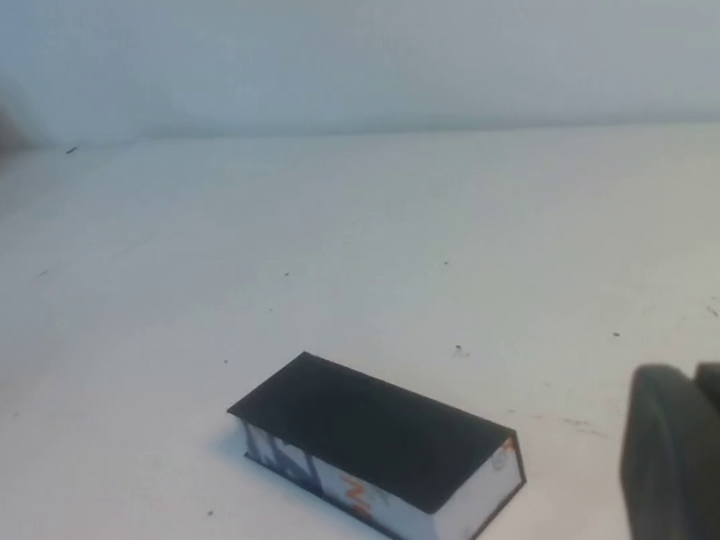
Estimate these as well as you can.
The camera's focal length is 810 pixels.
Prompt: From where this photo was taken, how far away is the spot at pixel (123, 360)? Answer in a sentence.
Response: It's roughly 0.653 m from the lens.

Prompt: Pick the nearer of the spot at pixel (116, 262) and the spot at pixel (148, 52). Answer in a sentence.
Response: I'd say the spot at pixel (116, 262).

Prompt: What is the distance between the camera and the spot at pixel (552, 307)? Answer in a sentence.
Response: The spot at pixel (552, 307) sits about 0.564 m away.

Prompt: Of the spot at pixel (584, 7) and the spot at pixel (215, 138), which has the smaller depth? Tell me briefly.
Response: Going with the spot at pixel (584, 7).

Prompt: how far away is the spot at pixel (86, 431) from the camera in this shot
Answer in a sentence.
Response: The camera is 0.585 m from the spot at pixel (86, 431).

